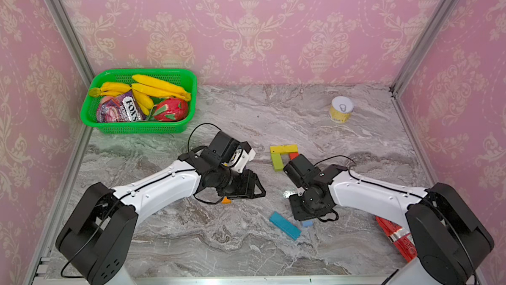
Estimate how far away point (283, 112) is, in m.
1.157
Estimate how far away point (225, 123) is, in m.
1.128
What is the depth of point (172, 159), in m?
1.033
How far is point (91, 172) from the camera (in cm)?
100.3
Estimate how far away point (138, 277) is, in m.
0.811
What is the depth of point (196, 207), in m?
0.929
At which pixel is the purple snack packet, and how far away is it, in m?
(125, 108), 1.074 m
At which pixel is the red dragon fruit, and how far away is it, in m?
(169, 109), 1.048 m
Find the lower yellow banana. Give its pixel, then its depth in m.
(145, 104), 1.113 m
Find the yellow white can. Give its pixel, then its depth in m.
(341, 106), 1.099 m
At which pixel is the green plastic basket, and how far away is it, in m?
(89, 110), 1.072 m
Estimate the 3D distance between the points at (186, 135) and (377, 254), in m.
0.679
